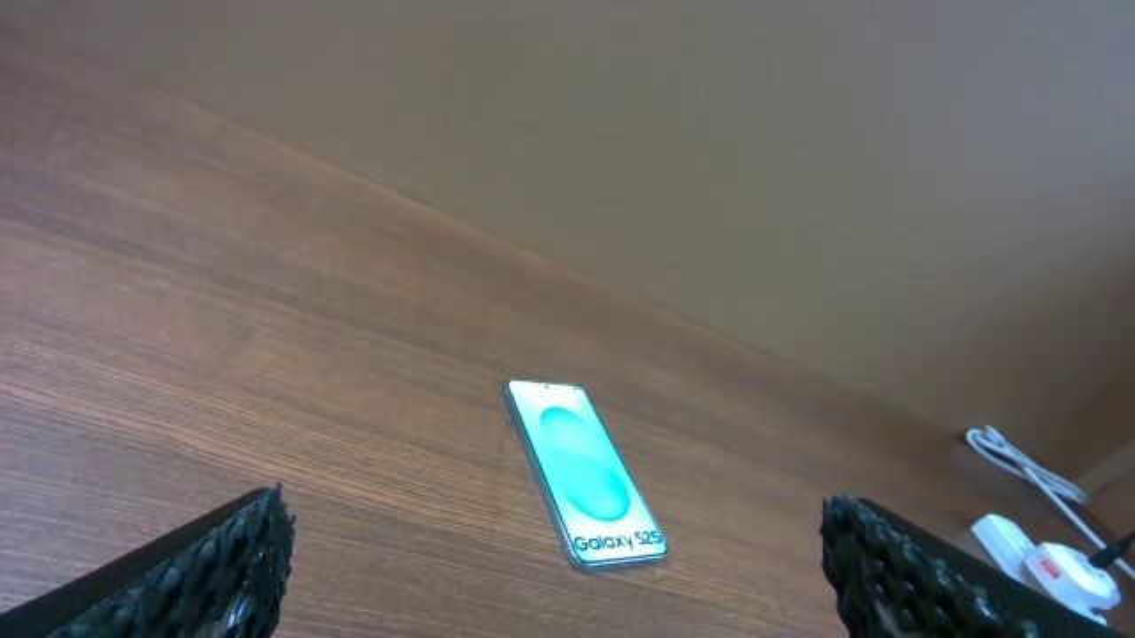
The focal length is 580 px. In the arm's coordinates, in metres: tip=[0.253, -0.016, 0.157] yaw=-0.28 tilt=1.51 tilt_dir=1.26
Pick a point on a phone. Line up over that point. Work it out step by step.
Phone: pixel (605, 521)
Spot straight below the gripper: below the picture
Error right in the picture ≈ 0.111 m
Error up in the picture ≈ 0.174 m
Picture right, in the arm's axes = (cos(yaw), sin(yaw)) = (cos(-0.28), sin(-0.28)) = (0.961, -0.276)
Picture up, in the arm's axes = (-sin(yaw), cos(yaw)) = (0.276, 0.961)
Move = error right * picture right + error up * picture up = 0.111 * (0.961, -0.276) + 0.174 * (0.276, 0.961) = (0.155, 0.137) m
Goal = tip + move = (0.253, -0.016) + (0.155, 0.137) = (0.408, 0.121) m
Distance to move = sqrt(0.155^2 + 0.137^2) = 0.207 m
Lined up before the move (within 0.02 m)? 0.207 >= 0.02, so no
